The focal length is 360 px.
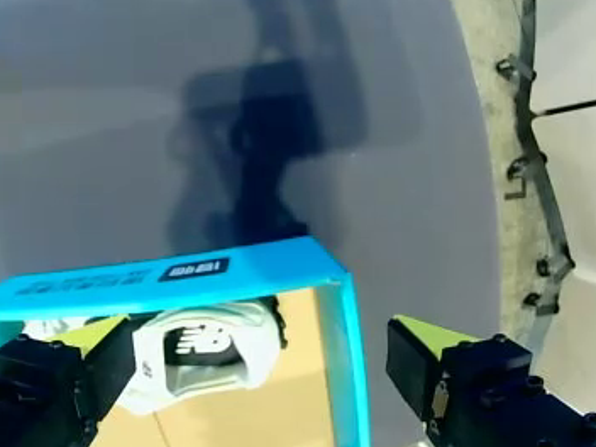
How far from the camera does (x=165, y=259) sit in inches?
13.50

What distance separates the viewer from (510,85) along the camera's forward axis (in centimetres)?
121.1

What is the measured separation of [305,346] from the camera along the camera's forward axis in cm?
37.9

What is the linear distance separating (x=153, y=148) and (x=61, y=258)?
166mm

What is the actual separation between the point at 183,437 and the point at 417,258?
356 millimetres

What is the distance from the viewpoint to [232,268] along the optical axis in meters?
0.277

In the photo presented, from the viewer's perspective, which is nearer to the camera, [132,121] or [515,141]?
[132,121]

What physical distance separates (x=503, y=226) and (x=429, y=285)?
111.6 centimetres

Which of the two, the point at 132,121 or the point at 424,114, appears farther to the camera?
the point at 424,114

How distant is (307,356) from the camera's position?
381mm

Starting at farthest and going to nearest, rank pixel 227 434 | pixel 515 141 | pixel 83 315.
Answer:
pixel 515 141 > pixel 227 434 > pixel 83 315

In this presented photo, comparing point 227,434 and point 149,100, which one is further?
point 227,434

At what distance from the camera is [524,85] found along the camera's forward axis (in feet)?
4.003

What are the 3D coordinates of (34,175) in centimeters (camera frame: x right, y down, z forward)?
(-29.4, -4.7, 32.1)

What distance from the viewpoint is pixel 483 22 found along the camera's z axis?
116.5cm

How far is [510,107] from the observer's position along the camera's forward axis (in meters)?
1.221

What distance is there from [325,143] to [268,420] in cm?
32.8

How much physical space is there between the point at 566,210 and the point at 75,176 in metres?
1.570

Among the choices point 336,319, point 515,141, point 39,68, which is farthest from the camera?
point 515,141

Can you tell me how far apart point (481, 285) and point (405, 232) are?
0.444 feet

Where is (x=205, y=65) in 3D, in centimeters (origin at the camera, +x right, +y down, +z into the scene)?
(-9.3, -16.1, 33.2)

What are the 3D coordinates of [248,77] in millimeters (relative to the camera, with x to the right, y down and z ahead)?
(-49, -148, 339)

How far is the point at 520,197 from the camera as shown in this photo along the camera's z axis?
4.179ft
